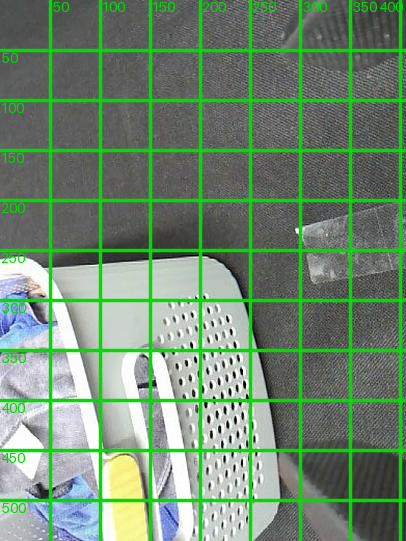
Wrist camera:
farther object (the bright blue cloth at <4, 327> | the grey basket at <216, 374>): The bright blue cloth.
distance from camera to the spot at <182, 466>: 322 mm.
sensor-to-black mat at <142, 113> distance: 483 mm.
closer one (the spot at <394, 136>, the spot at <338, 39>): The spot at <338, 39>.
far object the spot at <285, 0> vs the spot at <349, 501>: The spot at <285, 0>.
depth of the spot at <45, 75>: 569 mm.
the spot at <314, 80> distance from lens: 376 mm.
